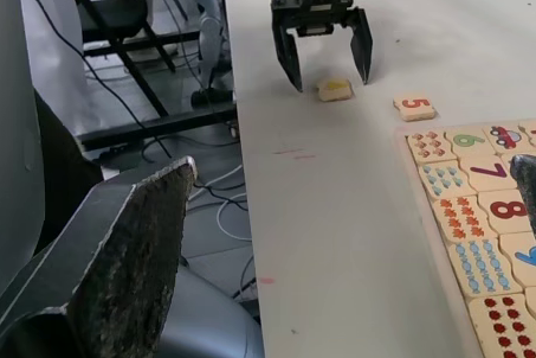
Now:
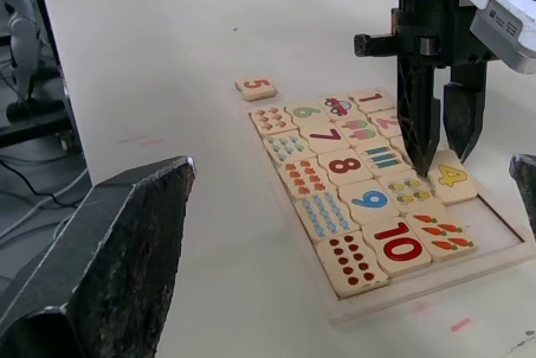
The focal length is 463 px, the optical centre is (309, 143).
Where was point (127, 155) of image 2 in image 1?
[281, 169]
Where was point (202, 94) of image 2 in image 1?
[360, 110]
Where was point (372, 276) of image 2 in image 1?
[534, 356]
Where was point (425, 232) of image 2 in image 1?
out of view
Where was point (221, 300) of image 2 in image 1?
[357, 345]
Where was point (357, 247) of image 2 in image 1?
[518, 314]
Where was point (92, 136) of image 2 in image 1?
[252, 146]
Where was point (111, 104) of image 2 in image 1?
[273, 114]
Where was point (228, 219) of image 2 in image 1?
[373, 254]
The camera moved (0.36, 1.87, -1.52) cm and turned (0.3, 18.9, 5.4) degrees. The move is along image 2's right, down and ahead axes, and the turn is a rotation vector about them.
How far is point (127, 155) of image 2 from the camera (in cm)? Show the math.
In image 1: (281, 169)
Lens distortion: small
Without the rotation = (281, 169) rotated by (-0.3, -18.9, -5.4) degrees = (122, 184)
Parallax in y = 184 - 155 = 29 px
Pixels from centre = 184 - 143 = 41 px
Depth = (focal length * move down - pixels from centre * move ahead) / parallax = (463 * 1.87 - 41 * (-1.52)) / 29 = (865.81 - (-62.32)) / 29 = 928.13 / 29 = 32.0 cm
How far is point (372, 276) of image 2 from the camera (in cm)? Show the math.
In image 1: (534, 356)
Lens distortion: small
Without the rotation = (534, 356) rotated by (-0.3, -18.9, -5.4) degrees = (383, 324)
Parallax in y = 324 - 276 = 48 px
Pixels from centre = 324 - 143 = 181 px
Depth = (focal length * move down - pixels from centre * move ahead) / parallax = (463 * 1.87 - 181 * (-1.52)) / 48 = (865.81 - (-275.12)) / 48 = 1140.93 / 48 = 23.8 cm
